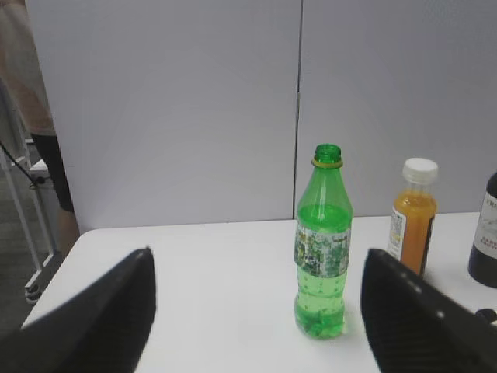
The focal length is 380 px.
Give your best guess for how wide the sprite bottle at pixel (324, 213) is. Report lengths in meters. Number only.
0.056
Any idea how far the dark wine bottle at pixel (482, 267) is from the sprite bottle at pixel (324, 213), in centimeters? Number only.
29.7
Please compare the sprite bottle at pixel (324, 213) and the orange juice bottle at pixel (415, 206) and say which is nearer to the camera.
sprite bottle
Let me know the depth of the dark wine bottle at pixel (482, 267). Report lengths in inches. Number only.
20.9
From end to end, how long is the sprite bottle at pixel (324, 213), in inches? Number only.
8.9
